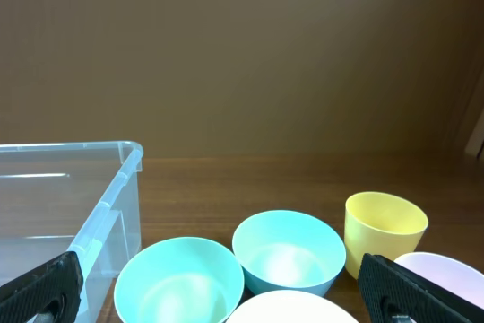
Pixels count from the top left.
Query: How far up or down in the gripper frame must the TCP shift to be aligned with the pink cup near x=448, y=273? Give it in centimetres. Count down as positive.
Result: 11
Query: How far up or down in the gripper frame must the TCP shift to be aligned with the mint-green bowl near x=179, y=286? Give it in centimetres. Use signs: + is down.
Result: 19
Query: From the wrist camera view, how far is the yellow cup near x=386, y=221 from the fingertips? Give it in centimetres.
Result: 31
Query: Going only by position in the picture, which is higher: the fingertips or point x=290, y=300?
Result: the fingertips
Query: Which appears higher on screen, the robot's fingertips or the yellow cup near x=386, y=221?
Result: the yellow cup near x=386, y=221
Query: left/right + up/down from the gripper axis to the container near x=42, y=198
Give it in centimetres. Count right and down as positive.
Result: -24, 12
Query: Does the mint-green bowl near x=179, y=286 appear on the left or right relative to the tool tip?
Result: left
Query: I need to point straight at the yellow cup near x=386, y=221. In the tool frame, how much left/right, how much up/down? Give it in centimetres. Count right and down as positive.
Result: 18, 13
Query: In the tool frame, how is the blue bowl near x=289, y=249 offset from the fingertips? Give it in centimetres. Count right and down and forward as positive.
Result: 8, 18, 22
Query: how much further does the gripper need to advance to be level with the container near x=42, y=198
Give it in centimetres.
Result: 24
